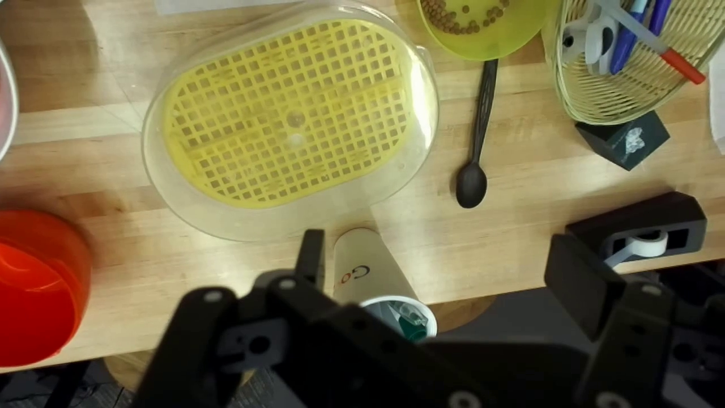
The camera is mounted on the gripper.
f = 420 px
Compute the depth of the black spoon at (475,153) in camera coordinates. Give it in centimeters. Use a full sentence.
In this image, the depth of the black spoon at (475,153) is roughly 42.9 cm.

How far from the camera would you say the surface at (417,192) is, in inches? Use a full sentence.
The surface at (417,192) appears at a camera distance of 17.6 in.

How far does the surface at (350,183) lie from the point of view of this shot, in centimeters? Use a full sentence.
The surface at (350,183) sits 41.5 cm from the camera.

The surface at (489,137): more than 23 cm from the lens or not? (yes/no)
yes

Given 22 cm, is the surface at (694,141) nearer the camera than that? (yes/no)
no

